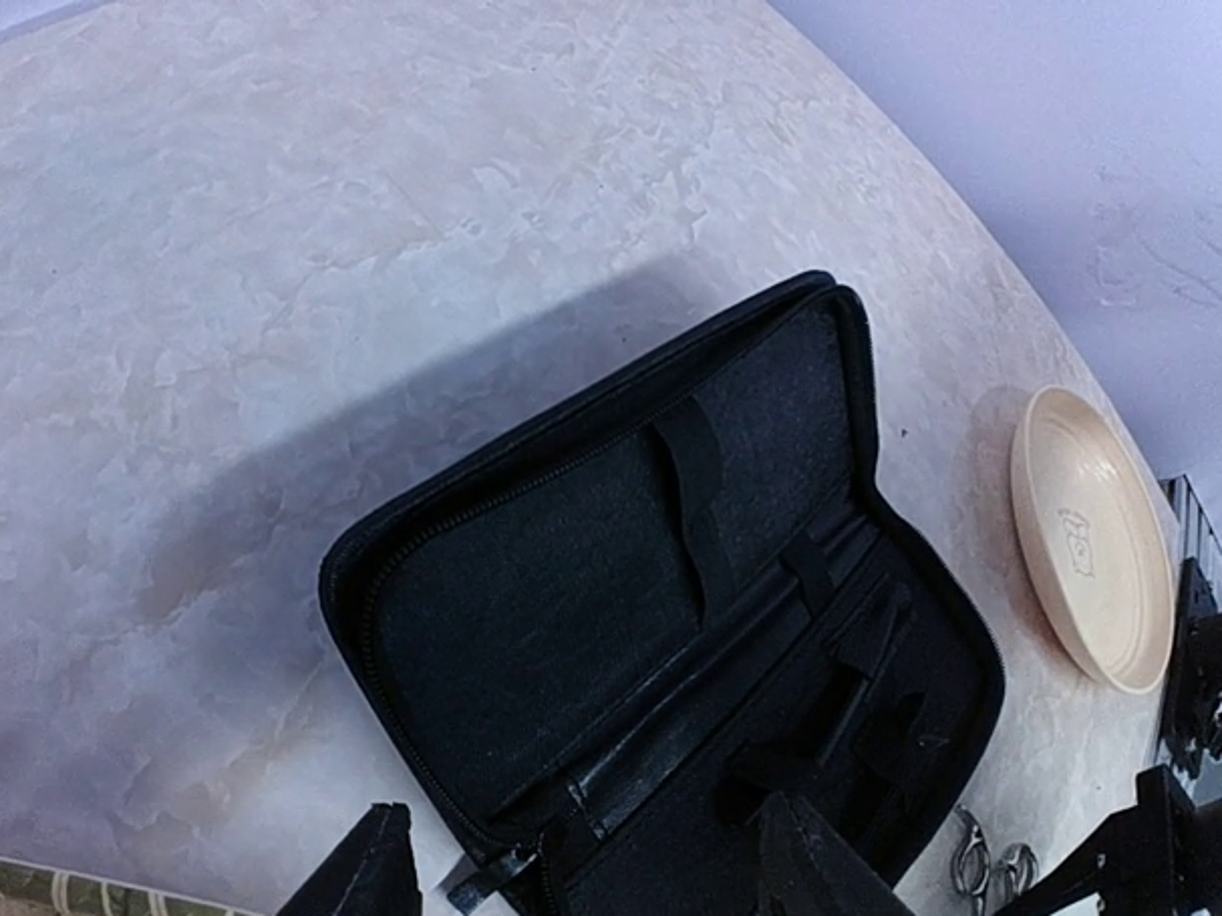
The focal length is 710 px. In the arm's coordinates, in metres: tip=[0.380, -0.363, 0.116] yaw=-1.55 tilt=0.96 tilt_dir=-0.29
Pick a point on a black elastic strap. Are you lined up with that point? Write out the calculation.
Black elastic strap: pixel (683, 427)
Going straight down, the gripper lands at: (452, 819)
Error right in the picture: about 0.053 m
Error up in the picture: about 0.105 m
Picture right, in the arm's axes = (cos(yaw), sin(yaw)) = (cos(-1.55), sin(-1.55)) = (0.021, -1.000)
Picture up, in the arm's axes = (-sin(yaw), cos(yaw)) = (1.000, 0.021)
Move = error right * picture right + error up * picture up = 0.053 * (0.021, -1.000) + 0.105 * (1.000, 0.021) = (0.106, -0.051) m
Target = tip + move = (0.380, -0.363) + (0.106, -0.051) = (0.486, -0.414) m
Distance to move = sqrt(0.106^2 + (-0.051)^2) = 0.118 m
Lined up (within 0.02 m)? 0.118 >= 0.02, so no
